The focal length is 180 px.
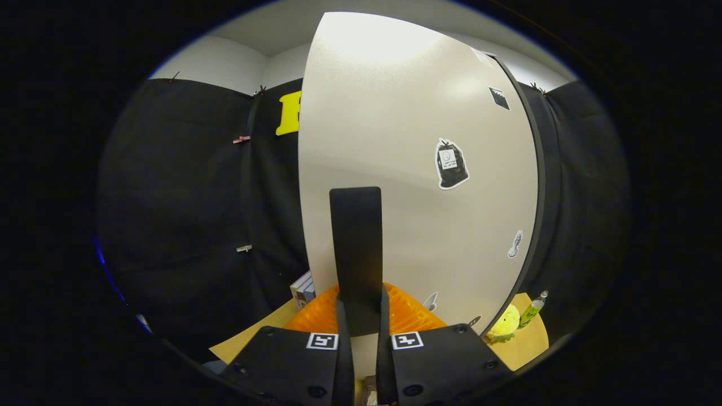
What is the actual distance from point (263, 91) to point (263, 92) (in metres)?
0.010

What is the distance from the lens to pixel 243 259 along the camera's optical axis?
0.834 m

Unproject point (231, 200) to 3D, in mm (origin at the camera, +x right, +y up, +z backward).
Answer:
(-701, 60, -780)

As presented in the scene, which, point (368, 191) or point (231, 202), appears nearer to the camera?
point (368, 191)

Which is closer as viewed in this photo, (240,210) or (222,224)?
(222,224)

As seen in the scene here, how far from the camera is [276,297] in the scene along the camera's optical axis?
0.921m

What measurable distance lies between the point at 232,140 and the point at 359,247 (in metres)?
1.049

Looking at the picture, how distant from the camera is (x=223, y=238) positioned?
28.57 inches

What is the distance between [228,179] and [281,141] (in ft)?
1.182

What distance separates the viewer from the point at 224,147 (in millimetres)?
693

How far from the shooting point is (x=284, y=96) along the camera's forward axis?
28.96 inches

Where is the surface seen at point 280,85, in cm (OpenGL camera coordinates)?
(-48.4, 81.5, -72.7)

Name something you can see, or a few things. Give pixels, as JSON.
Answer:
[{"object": "small box", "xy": [303, 288]}, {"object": "round yellow plush toy", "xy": [503, 324]}, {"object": "small grey spoon-like sticker", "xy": [516, 243]}, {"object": "green bottle", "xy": [532, 309]}, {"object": "smaller dark sticker", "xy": [499, 97]}, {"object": "black sticker", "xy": [451, 164]}]

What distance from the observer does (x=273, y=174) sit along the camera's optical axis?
82.2 centimetres

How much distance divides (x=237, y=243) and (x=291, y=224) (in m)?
0.355

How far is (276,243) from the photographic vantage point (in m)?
0.876

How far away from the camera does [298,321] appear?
0.081 m
